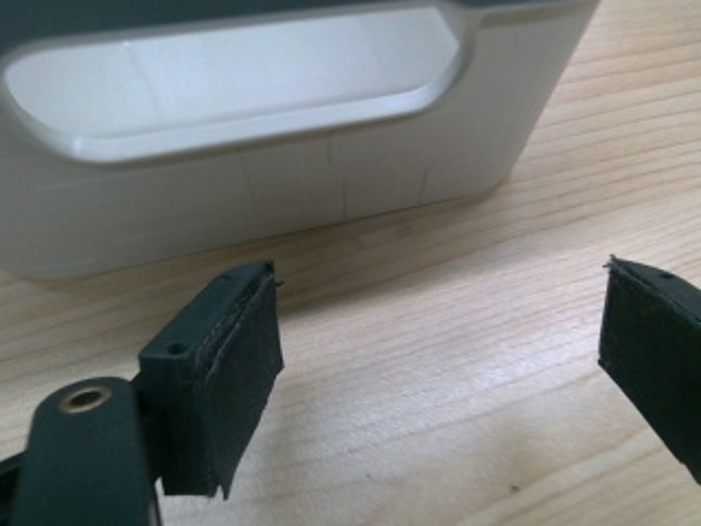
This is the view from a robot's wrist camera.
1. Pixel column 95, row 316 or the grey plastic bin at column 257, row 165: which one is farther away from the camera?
pixel column 95, row 316
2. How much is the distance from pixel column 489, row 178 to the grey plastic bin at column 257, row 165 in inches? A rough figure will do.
3
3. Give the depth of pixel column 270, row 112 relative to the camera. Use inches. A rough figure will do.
7
